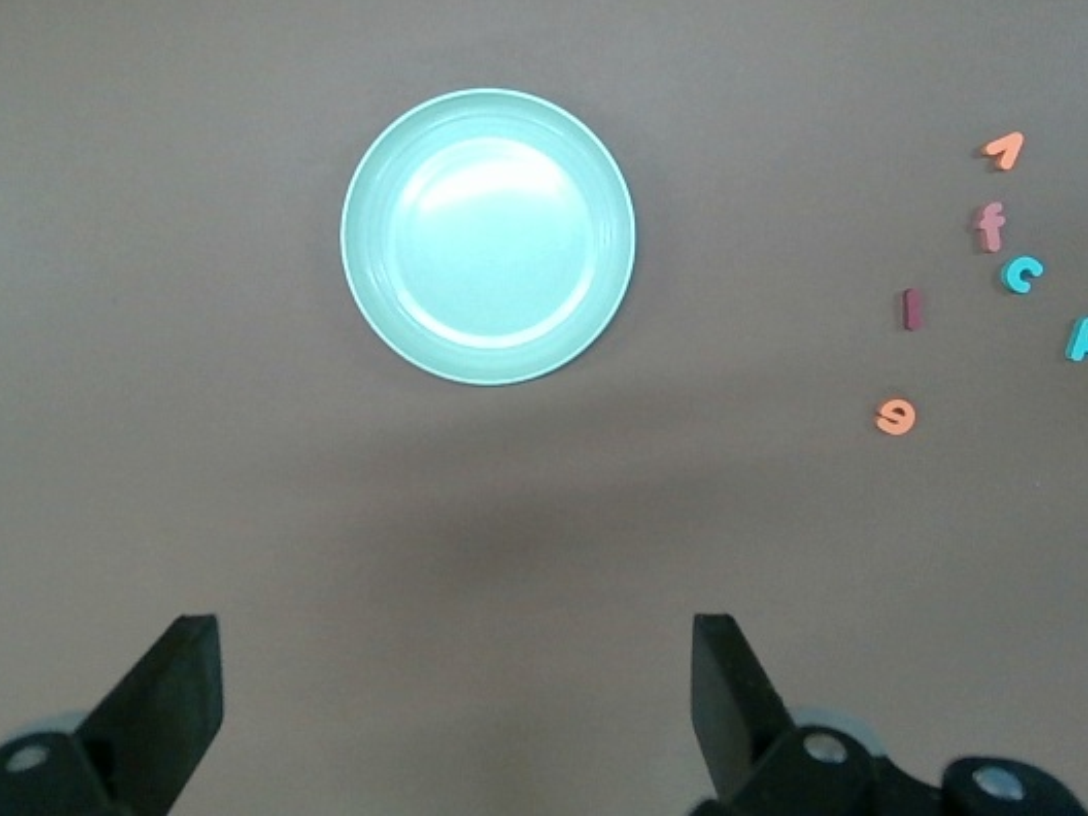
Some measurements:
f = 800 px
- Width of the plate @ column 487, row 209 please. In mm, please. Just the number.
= 197
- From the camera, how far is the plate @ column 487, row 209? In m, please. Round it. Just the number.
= 0.55
